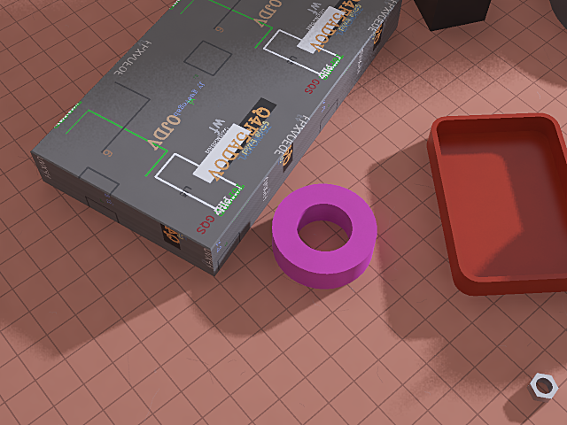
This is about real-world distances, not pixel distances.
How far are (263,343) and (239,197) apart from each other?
0.270ft

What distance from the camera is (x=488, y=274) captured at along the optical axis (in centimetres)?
44.3

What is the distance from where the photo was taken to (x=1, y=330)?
16.68 inches

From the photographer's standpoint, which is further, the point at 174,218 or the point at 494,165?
the point at 494,165

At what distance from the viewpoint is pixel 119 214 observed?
0.449 metres

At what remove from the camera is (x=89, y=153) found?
1.472 feet

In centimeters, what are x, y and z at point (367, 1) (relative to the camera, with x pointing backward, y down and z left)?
(-51.9, -14.2, -5.6)

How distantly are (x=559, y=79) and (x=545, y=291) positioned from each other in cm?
16.7

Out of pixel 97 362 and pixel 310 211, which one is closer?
pixel 97 362

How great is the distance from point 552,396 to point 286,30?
27.5 cm

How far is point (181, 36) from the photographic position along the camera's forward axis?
49.9 cm

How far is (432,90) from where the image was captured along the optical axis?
520mm

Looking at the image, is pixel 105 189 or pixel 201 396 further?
pixel 105 189

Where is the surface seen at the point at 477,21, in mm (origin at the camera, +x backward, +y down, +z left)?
(-555, -138, -140)

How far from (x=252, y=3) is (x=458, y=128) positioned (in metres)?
0.160

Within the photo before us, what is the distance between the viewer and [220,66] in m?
0.486

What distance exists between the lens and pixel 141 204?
1.412 ft
